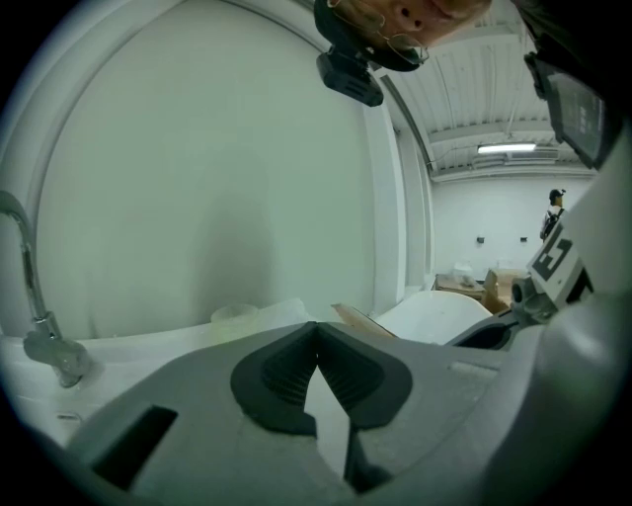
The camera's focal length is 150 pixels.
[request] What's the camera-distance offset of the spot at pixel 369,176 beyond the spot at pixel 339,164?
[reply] approx. 251 mm
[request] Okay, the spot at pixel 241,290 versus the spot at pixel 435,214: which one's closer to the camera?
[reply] the spot at pixel 241,290
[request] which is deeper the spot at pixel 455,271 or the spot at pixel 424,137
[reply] the spot at pixel 455,271
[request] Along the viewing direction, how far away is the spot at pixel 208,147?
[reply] approx. 310 mm
